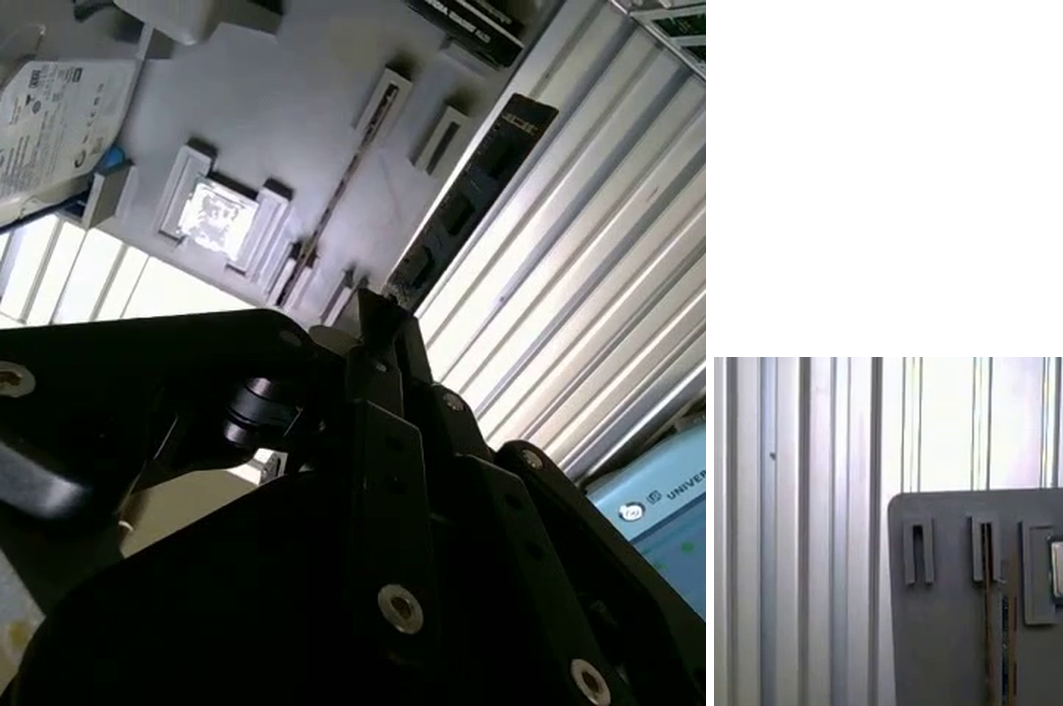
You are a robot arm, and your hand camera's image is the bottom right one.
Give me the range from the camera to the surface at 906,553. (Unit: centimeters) That's 34.2 cm.
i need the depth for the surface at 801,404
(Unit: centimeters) Depth: 36.2 cm.
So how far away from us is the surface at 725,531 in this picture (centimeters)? It's about 36.0 cm away.
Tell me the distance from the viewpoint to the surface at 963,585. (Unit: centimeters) 34.3 cm, roughly.
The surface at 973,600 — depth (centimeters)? 34.3 cm.
